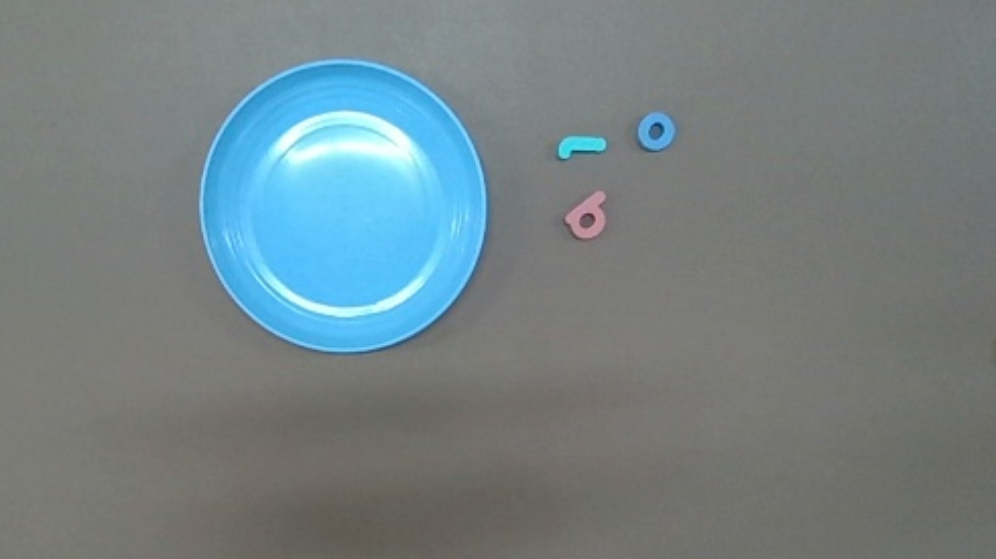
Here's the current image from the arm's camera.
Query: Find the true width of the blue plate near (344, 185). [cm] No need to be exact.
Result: 20 cm
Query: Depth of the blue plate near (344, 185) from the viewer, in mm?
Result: 556 mm
